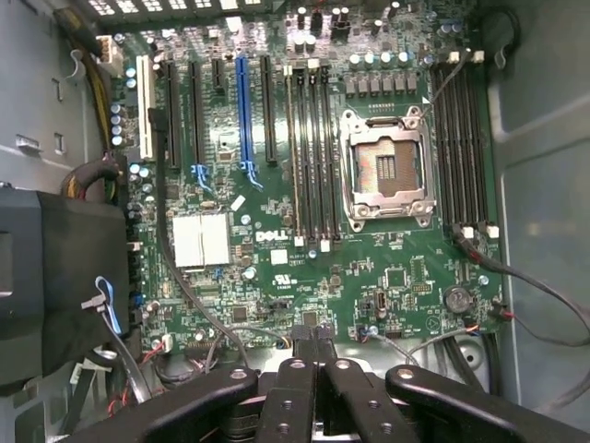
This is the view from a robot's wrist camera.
Distance (the spot at [117, 392], the empty CPU socket at [387, 165]) = 282 millimeters
the motherboard at [277, 269] or the spot at [327, 377] nearer camera = the spot at [327, 377]
the motherboard at [277, 269] / the spot at [327, 377] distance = 199 millimeters
